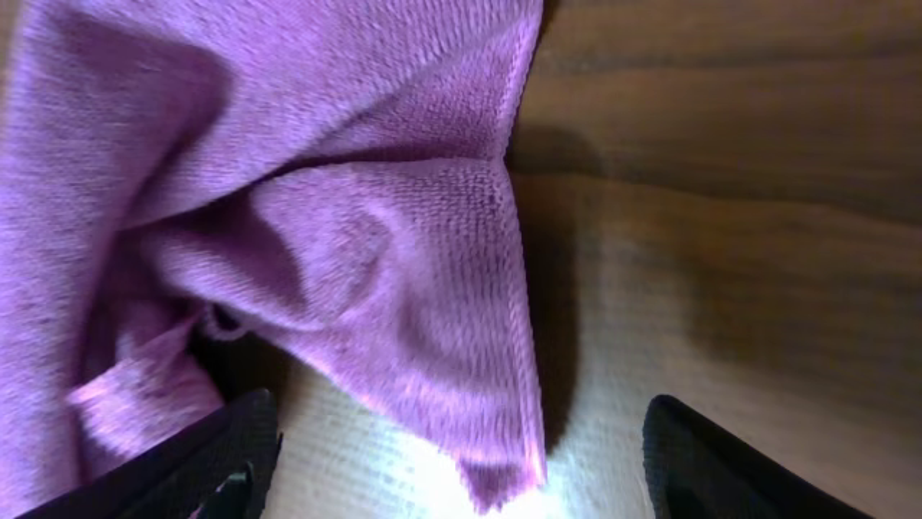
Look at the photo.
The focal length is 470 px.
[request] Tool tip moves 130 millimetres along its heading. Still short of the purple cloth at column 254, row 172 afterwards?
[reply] no
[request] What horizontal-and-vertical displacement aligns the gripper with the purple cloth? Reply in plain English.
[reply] Correction is 57 millimetres to the left and 39 millimetres up.
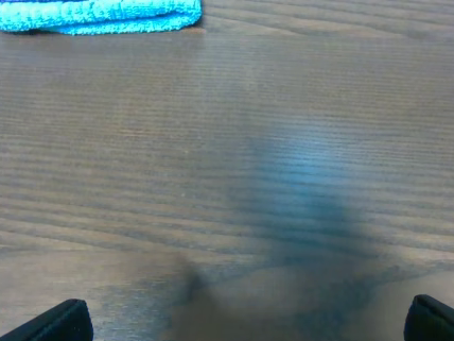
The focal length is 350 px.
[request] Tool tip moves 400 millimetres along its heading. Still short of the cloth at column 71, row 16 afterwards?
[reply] no
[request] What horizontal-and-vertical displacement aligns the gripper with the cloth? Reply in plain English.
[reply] Correction is 125 millimetres to the left and 77 millimetres up.
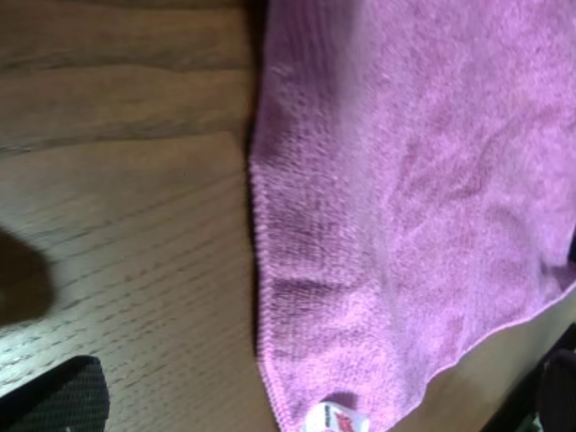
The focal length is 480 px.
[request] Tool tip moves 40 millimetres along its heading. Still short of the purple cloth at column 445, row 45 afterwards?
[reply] yes
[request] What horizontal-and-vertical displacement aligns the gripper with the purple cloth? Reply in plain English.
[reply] Correction is 45 millimetres to the right and 51 millimetres up.
